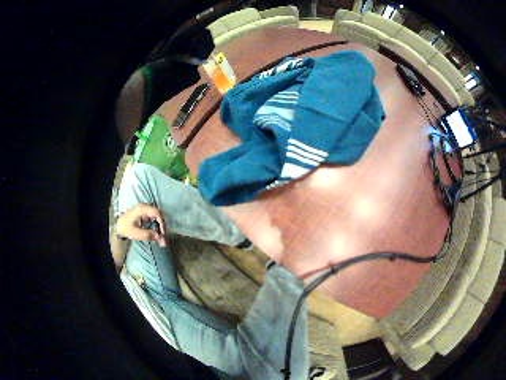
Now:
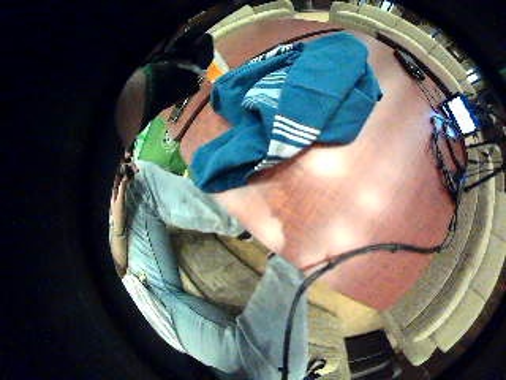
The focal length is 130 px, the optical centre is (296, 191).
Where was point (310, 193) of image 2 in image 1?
[315, 210]
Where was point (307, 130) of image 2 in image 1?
[316, 152]
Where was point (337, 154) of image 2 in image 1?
[342, 173]
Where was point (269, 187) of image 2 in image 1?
[277, 203]
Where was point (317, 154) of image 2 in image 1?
[323, 174]
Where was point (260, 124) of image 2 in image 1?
[272, 144]
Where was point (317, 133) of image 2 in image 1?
[325, 155]
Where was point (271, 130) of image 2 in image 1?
[285, 153]
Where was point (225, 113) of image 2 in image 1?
[235, 127]
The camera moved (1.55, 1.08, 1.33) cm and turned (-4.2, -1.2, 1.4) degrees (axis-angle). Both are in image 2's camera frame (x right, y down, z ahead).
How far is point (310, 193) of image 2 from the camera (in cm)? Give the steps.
In image 1: (315, 210)
Lens distortion: small
Without the rotation = (315, 210) rotated by (4.2, 1.2, -1.4) degrees = (318, 200)
Shift in x = 318 - 310 = 8 px, too small to triangulate
Depth by eye ~ 17.6 cm
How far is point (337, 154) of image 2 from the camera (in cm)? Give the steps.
In image 1: (342, 173)
Lens distortion: small
Without the rotation = (342, 173) rotated by (4.2, 1.2, -1.4) degrees = (345, 162)
Shift in x = 345 - 337 = 8 px, too small to triangulate
Depth by eye ~ 17.3 cm
